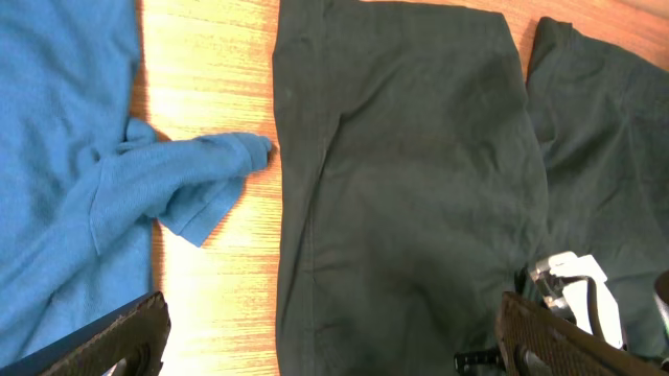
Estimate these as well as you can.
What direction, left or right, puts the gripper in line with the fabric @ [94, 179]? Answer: left
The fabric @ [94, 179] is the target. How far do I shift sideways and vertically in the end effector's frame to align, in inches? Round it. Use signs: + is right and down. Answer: -7, 1
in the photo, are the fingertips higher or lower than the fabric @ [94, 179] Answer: lower
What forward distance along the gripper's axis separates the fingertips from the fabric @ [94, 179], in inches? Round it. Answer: 6
